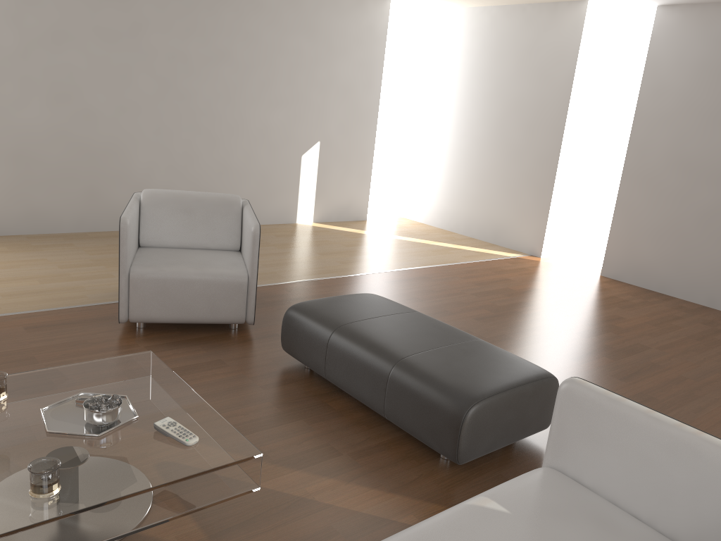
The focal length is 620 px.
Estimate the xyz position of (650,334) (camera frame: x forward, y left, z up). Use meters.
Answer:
(4.53, -2.10, -0.46)

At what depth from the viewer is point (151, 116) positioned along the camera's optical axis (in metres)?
5.78

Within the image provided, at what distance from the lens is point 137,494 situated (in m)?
1.69

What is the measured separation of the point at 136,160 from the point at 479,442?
4528mm

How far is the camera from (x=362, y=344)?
2849 mm

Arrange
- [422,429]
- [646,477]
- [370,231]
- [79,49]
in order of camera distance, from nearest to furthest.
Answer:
[646,477] → [422,429] → [79,49] → [370,231]

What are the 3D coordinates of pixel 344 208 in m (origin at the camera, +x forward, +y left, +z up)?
(7.53, 0.19, 0.75)

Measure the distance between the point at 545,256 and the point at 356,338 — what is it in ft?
14.4

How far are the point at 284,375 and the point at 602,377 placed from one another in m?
1.85

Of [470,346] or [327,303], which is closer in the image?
[470,346]

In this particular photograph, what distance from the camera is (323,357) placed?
9.92 ft

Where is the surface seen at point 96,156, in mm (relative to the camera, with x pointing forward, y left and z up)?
(5568, 2352, 1014)

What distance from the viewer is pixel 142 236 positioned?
3.93 metres

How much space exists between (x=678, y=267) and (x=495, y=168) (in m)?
2.28

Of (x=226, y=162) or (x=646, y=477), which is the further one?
(x=226, y=162)

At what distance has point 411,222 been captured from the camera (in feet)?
26.2

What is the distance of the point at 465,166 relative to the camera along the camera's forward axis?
24.4ft

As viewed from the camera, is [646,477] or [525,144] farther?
[525,144]

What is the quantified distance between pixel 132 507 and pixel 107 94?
467cm

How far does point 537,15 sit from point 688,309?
3360mm

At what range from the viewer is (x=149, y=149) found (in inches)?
230

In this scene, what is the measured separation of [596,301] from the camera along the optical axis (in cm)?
523

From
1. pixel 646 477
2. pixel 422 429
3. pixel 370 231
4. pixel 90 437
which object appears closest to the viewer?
pixel 646 477
